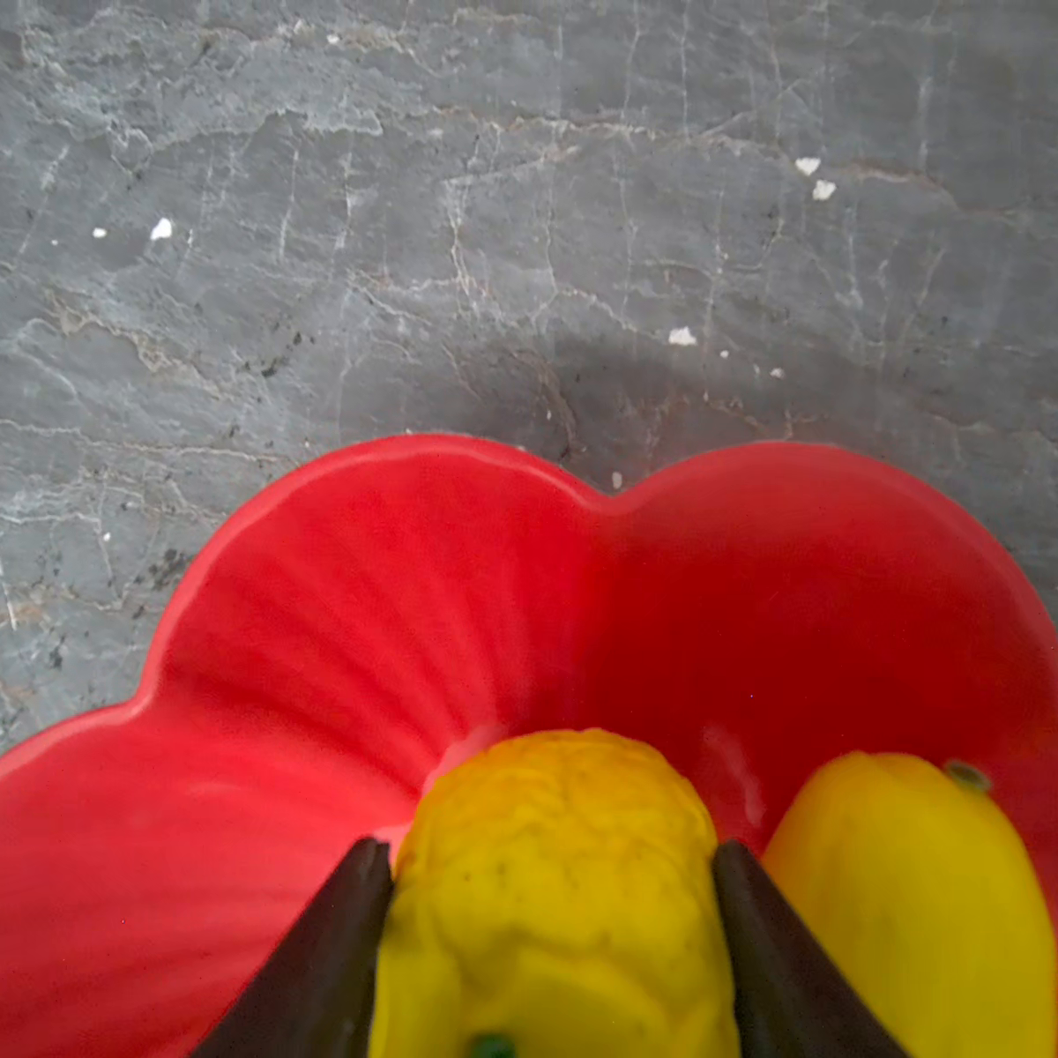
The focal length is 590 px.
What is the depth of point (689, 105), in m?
0.155
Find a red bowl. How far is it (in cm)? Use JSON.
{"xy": [776, 611], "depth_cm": 12.2}
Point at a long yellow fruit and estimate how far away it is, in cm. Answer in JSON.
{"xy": [553, 945], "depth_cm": 7.3}
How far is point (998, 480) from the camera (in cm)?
15.2
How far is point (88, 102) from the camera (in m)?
0.154
